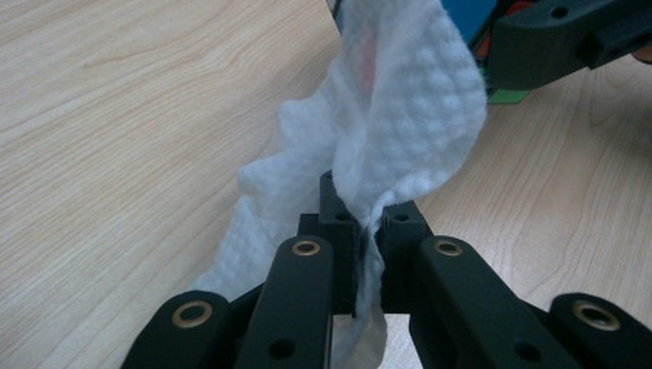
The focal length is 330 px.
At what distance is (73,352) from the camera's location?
11.0 cm

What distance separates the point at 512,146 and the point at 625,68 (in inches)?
5.03

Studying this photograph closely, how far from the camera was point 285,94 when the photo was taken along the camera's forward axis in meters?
0.174

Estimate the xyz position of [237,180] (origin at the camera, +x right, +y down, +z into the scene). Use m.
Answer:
(-0.036, -0.001, 0.136)

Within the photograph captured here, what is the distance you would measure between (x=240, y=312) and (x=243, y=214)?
60mm

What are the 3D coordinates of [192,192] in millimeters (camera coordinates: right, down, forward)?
(-56, 4, 141)

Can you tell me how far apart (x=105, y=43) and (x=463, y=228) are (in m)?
0.203

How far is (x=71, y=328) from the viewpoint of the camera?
113 mm

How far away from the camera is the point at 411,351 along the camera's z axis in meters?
0.124

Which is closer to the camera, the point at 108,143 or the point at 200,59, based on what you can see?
the point at 108,143

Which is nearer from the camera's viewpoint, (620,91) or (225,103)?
(225,103)

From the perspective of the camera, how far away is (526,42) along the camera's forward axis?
73mm

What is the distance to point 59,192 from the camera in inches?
5.27

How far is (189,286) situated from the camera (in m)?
0.119

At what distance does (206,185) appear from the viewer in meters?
0.144

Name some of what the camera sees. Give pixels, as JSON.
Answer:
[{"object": "cube", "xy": [508, 96]}, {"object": "white embossed wipe", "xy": [400, 131]}]

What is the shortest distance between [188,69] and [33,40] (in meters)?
0.079

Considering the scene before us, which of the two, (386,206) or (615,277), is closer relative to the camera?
(386,206)
